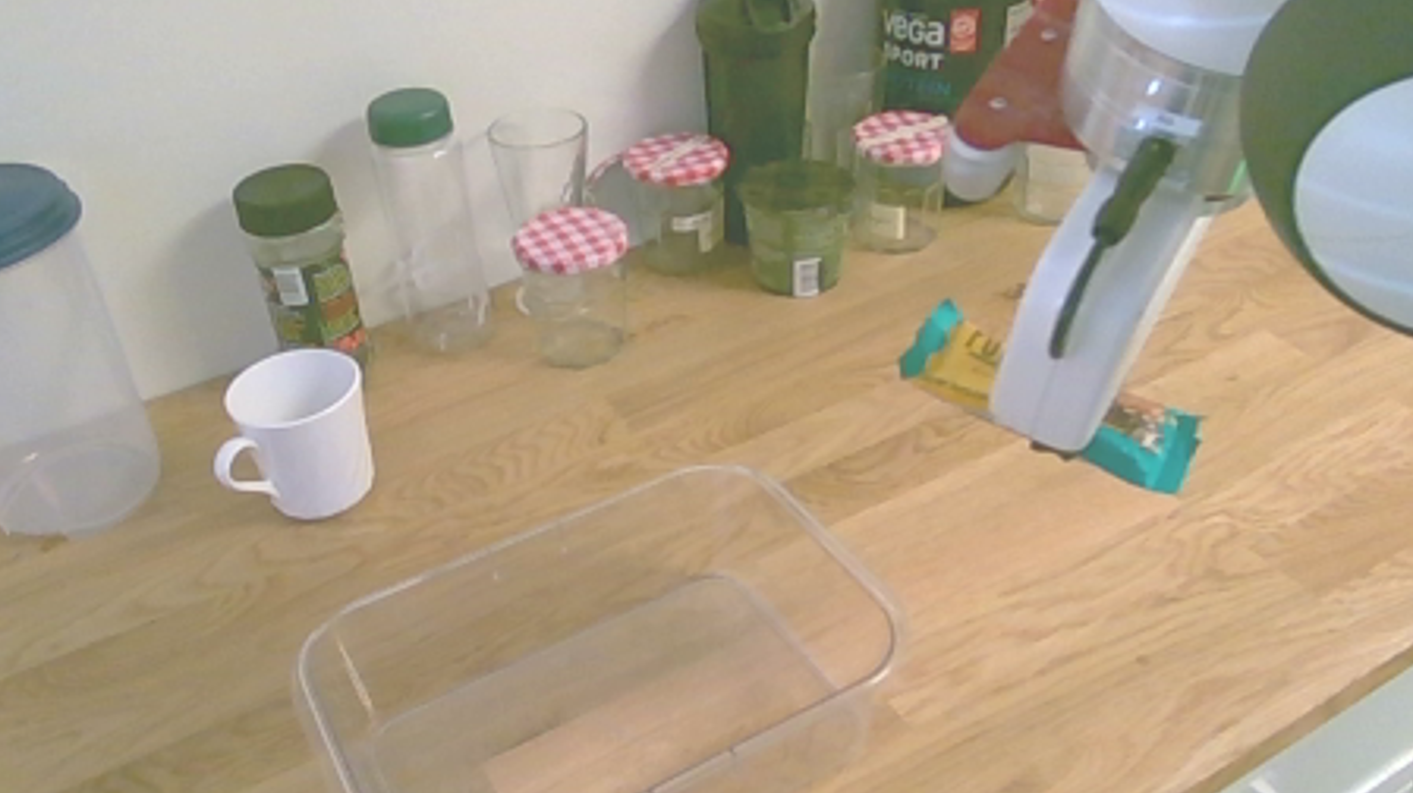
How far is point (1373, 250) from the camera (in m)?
0.26
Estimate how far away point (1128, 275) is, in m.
0.37
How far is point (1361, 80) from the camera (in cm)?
24.3
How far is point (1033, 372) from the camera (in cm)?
39.5
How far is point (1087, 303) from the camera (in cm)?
37.2
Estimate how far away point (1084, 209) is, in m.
0.39
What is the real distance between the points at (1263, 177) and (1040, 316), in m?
0.08
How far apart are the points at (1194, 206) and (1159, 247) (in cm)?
2.4
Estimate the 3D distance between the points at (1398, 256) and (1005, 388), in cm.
16.1
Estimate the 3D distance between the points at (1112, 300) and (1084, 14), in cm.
9.0
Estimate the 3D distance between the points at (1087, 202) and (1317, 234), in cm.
12.5
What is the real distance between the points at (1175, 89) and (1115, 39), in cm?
2.3
